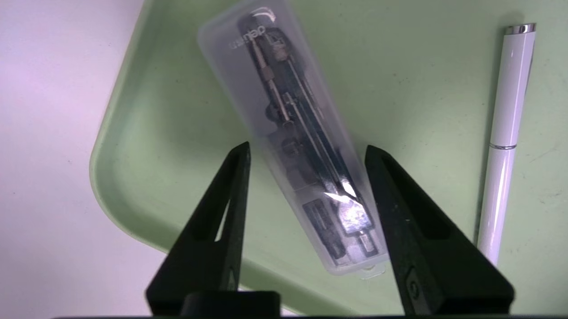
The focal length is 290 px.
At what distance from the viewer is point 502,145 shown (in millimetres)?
115

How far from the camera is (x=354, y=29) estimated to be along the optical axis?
0.352 ft

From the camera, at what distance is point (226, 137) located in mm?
125

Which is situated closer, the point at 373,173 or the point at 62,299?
the point at 373,173

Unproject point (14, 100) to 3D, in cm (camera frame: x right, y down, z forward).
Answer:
(-11.6, -2.5, 12.4)

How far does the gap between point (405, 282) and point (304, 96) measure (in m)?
0.07

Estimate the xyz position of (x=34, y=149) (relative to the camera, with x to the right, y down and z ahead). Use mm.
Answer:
(-115, -5, 132)

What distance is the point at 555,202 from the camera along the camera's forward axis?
0.13 m

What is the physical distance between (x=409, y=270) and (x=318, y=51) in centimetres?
8.3

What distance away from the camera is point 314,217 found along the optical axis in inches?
4.90

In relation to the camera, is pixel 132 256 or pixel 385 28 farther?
pixel 132 256

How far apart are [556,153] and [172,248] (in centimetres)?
15.8

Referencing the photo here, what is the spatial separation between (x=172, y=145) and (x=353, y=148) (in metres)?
0.08

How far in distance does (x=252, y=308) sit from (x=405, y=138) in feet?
0.31

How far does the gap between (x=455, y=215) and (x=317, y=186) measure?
0.07m

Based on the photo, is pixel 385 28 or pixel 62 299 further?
pixel 62 299

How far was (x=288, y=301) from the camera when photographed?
0.528 feet

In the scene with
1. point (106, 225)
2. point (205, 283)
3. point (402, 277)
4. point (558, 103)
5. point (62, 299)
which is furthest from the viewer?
point (62, 299)

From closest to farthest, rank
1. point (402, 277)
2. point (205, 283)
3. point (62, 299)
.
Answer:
1. point (205, 283)
2. point (402, 277)
3. point (62, 299)

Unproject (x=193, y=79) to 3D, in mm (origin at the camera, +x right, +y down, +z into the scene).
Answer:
(-36, -32, 116)

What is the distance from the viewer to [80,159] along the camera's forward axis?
0.438 feet

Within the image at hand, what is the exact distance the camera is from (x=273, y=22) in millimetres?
95

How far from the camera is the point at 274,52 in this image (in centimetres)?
10.0
